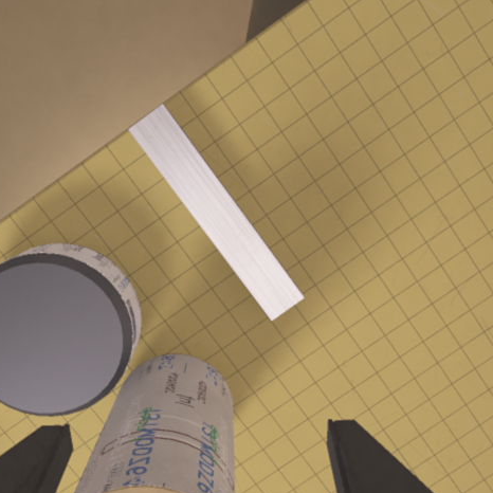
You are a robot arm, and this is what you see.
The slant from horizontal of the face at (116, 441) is 90°.
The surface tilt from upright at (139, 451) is 0°.
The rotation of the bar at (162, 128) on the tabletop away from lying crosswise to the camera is 54°.
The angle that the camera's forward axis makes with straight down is 11°.
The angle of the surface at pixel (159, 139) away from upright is 90°.
